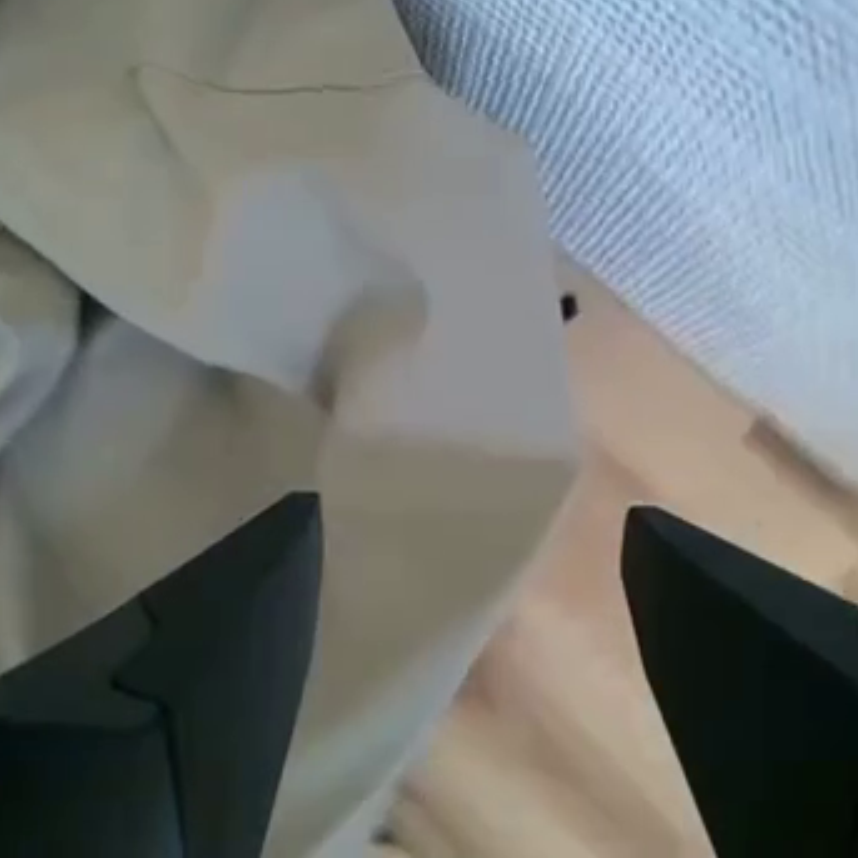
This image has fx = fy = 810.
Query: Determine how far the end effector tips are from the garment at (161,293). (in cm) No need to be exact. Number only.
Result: 10
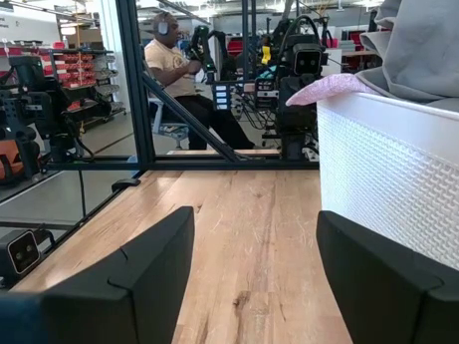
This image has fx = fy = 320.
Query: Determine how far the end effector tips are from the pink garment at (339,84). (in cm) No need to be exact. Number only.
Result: 19
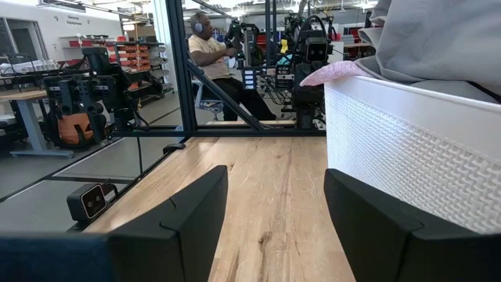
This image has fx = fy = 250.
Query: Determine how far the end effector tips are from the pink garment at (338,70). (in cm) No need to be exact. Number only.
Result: 19
